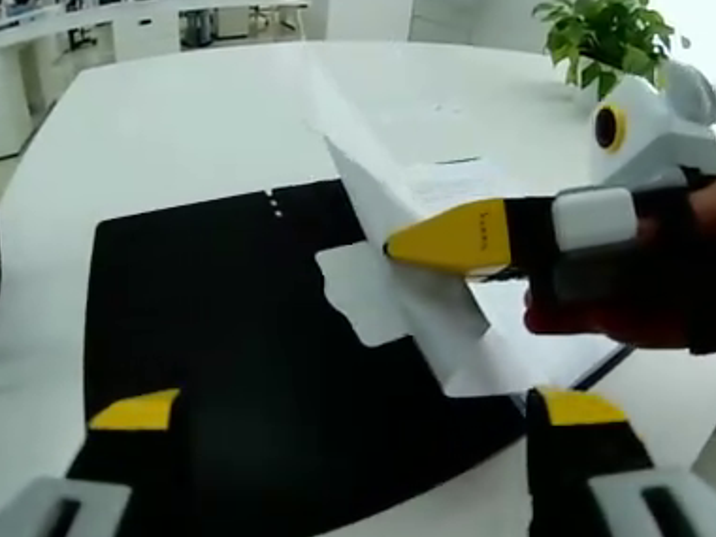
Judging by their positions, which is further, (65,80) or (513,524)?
(65,80)

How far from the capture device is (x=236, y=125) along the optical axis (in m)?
0.528

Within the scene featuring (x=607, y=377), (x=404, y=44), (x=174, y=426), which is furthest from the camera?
(x=404, y=44)

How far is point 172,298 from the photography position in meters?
0.289

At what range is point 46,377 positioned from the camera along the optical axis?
0.214 metres

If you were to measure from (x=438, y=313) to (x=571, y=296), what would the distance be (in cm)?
5.7

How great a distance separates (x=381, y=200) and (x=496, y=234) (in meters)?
0.055

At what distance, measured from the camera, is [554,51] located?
0.799m

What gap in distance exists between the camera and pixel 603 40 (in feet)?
2.148

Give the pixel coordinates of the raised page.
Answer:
[372,149]

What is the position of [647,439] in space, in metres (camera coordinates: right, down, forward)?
(0.214, 0.138, 0.220)

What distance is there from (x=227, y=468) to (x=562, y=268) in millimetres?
202

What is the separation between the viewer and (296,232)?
363 mm

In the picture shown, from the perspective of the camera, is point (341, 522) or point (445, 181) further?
point (445, 181)

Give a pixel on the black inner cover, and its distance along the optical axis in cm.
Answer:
(223, 330), 27.4 cm

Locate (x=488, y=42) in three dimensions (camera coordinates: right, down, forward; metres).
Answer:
(1.068, -1.784, 2.690)

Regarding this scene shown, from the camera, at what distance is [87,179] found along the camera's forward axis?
396 millimetres

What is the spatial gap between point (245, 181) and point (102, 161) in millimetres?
217

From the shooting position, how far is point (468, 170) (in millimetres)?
468
